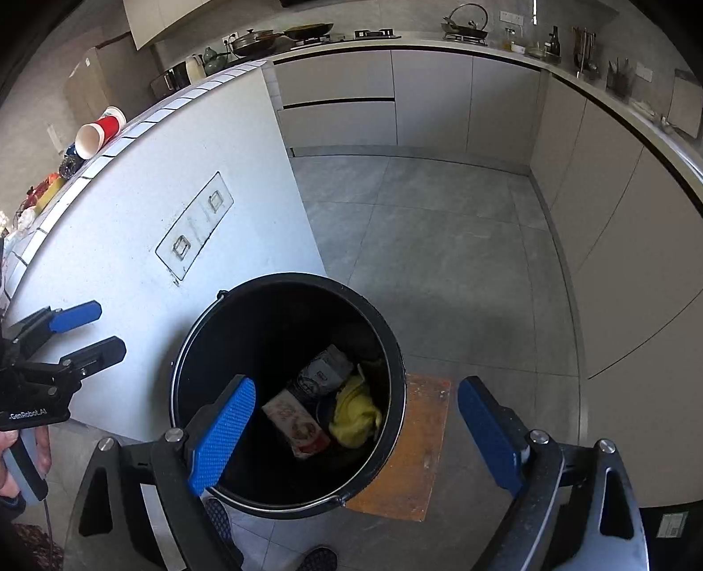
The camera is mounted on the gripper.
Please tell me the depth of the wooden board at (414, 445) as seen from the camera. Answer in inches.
14.5 in

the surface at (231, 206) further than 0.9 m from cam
No

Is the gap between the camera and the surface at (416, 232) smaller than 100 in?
Yes

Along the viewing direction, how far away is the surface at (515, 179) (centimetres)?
140.1 cm

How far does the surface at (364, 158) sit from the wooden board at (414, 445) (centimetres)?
169.8 cm

